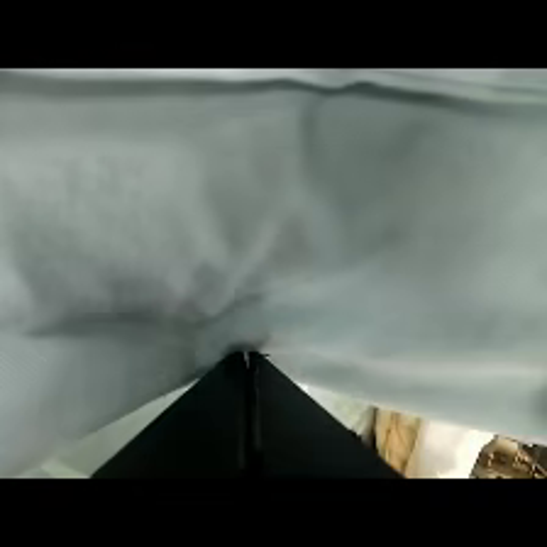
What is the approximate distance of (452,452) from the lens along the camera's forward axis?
18.15 inches
